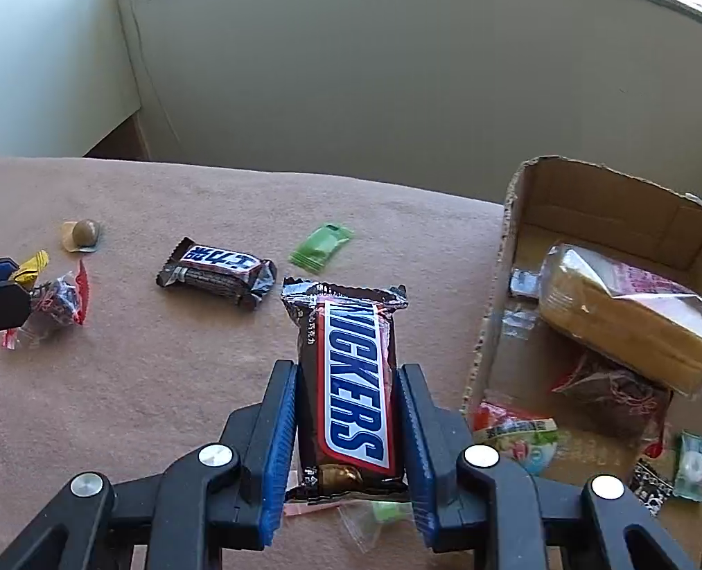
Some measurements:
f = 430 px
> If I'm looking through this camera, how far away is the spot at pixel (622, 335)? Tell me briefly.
Roughly 173 mm from the viewpoint.
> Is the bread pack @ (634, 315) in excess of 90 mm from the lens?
yes
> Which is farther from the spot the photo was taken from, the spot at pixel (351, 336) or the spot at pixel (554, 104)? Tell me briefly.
Looks like the spot at pixel (554, 104).
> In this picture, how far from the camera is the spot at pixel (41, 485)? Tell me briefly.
I'd say 176 mm.
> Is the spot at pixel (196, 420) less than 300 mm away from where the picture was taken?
yes
